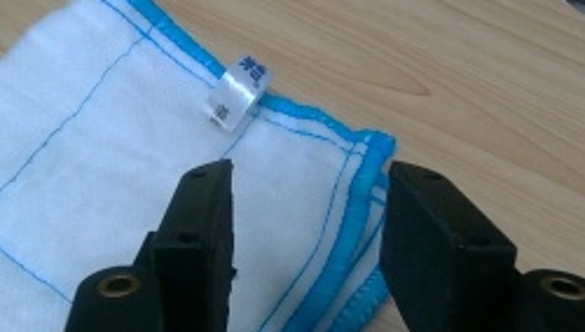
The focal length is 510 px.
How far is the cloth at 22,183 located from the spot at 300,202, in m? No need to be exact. It's about 0.08 m.
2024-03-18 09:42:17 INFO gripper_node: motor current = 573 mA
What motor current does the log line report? 573 mA
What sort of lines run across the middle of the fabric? Thin lines of blue stitching run across it.
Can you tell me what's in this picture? Two black gripper fingers are positioned over a white cloth with blue edging and a small tag, lying on a wood-grain surface.
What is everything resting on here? It rests on a light brown surface with a wood-grain look.
